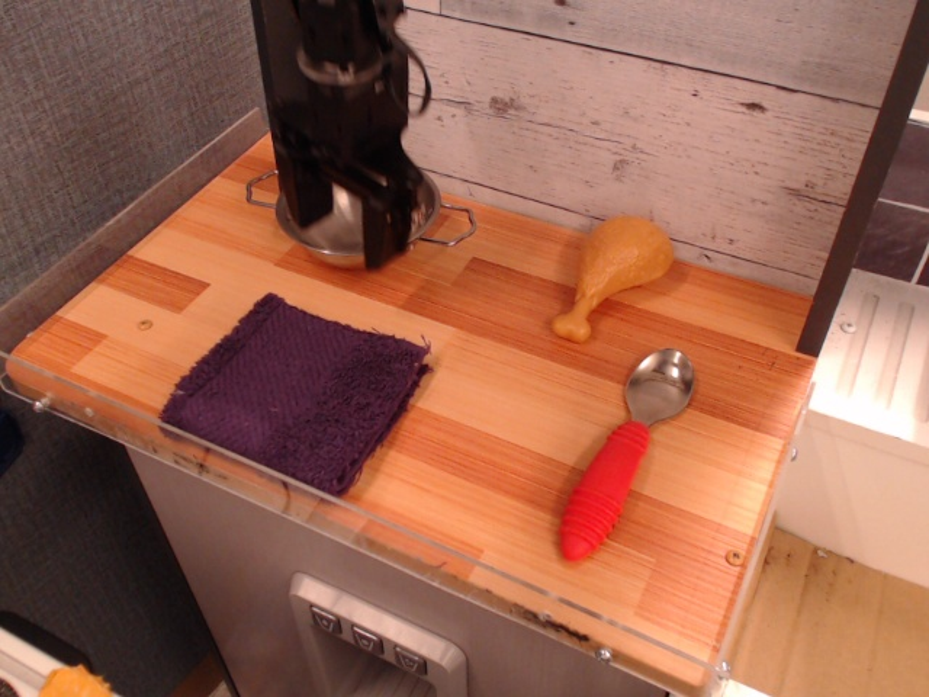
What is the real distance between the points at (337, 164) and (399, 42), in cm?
7.0
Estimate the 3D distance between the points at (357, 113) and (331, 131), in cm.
1.8
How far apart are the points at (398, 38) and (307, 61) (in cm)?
5.1
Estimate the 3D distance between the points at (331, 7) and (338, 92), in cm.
4.0
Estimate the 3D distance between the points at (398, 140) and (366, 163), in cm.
2.5
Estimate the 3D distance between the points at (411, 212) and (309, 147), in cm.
7.4
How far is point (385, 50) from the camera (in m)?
0.427
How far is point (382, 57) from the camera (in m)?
0.422
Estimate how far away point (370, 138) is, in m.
0.448
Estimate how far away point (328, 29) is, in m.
0.399
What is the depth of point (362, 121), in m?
0.435
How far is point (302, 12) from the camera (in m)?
0.396
